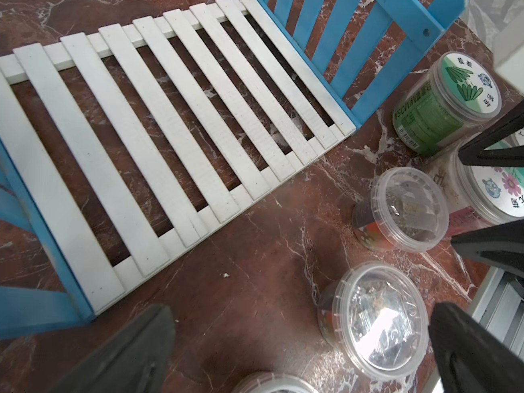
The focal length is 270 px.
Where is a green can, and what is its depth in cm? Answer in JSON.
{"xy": [453, 100], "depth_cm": 27.8}
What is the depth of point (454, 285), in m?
0.289
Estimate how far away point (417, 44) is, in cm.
21.3
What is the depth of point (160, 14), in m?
0.307
